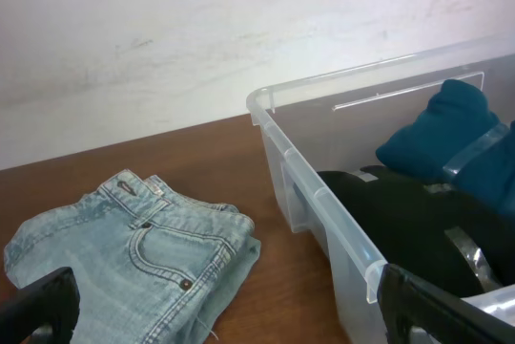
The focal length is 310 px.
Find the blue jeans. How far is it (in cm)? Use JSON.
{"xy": [158, 248], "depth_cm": 30.1}
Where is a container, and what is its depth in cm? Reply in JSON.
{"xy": [326, 116], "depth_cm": 35.9}
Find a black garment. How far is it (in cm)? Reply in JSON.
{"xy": [404, 214], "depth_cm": 24.4}
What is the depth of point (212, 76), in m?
0.591
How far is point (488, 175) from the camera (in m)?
0.274
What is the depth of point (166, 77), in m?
0.578
